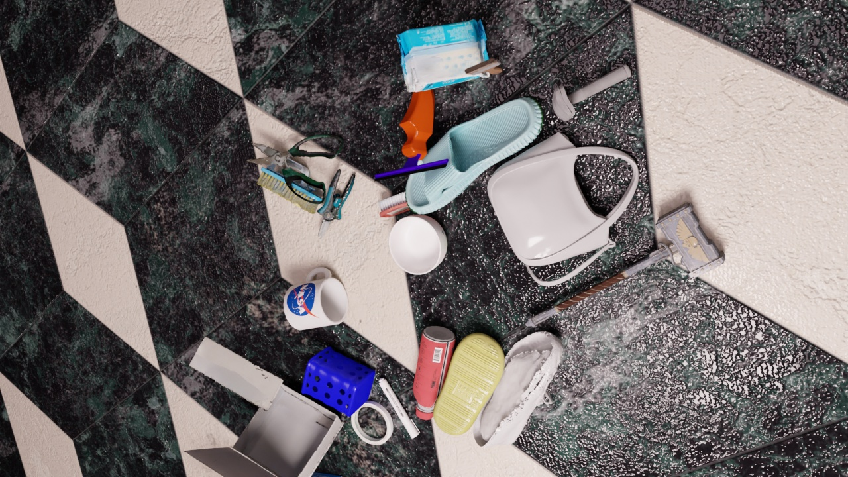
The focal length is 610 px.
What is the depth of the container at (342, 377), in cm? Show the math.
Edges: (306, 366), (368, 397)
Real size ≈ 14.0 cm
Size in pixels = √((368 − 306)² + (397 − 366)²) = 69 px
Distance from the camera = focal length × real size / size in pixels = 610 × 14.0 / 69 = 123.8 cm
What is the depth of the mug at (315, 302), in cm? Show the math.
Edges: (283, 301), (348, 301)
Real size ≈ 12.8 cm
Size in pixels = 348 − 283 = 65 px
Distance from the camera = focal length × real size / size in pixels = 610 × 12.8 / 65 = 120.1 cm
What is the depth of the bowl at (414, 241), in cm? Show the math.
Edges: (417, 214), (417, 275)
Real size ≈ 10.8 cm
Size in pixels = 275 − 214 = 61 px
Distance from the camera = focal length × real size / size in pixels = 610 × 10.8 / 61 = 108.0 cm
